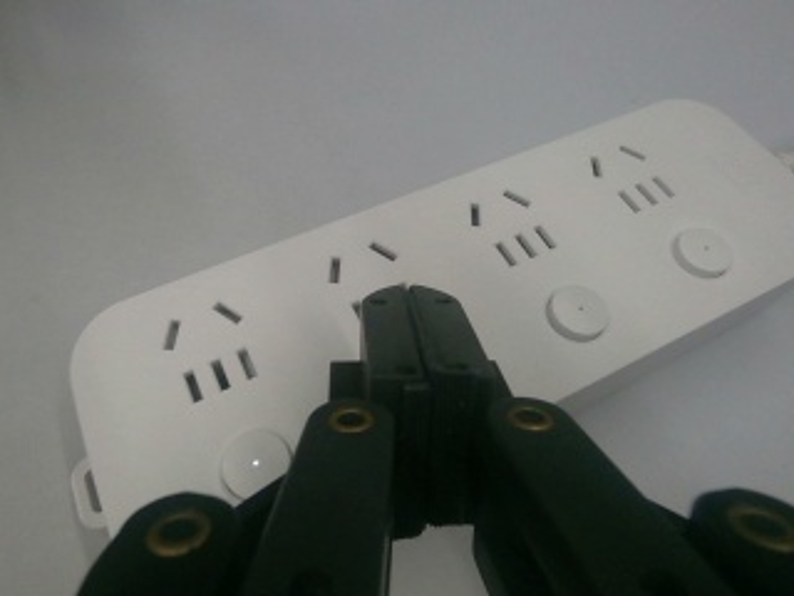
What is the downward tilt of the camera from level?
About 60°.
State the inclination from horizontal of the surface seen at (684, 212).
About 1°.
